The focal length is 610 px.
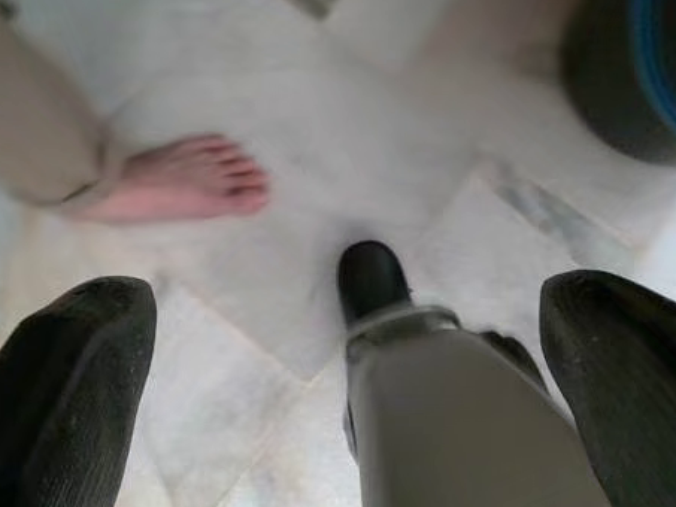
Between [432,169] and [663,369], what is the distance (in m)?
0.60

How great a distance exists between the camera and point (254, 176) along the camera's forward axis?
65.1 cm

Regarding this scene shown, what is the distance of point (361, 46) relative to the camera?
667mm

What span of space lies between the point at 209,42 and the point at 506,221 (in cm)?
38.4

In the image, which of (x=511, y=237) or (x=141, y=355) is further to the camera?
(x=511, y=237)

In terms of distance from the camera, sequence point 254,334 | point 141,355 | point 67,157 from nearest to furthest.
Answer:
point 141,355
point 67,157
point 254,334

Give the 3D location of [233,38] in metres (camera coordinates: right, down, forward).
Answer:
(-0.118, -0.242, 0.671)

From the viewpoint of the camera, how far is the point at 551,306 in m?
0.10

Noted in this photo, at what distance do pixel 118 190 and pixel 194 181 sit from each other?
78mm

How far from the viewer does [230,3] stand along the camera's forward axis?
67.6 cm

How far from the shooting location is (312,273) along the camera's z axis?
2.133 feet

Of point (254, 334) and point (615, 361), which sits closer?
point (615, 361)

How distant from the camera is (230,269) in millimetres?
652

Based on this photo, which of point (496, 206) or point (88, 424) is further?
point (496, 206)

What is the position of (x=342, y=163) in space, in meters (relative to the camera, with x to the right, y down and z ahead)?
(0.004, -0.098, 0.657)

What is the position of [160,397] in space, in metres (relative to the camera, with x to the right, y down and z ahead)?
(-0.193, 0.157, 0.644)

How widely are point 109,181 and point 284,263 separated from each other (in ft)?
0.66

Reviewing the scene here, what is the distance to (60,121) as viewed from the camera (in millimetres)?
435

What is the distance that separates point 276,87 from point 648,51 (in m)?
0.37

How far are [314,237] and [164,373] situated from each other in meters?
0.22

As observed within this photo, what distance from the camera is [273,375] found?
644 millimetres

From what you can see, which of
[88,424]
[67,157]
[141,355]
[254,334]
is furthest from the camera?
[254,334]

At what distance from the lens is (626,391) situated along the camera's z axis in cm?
7.9
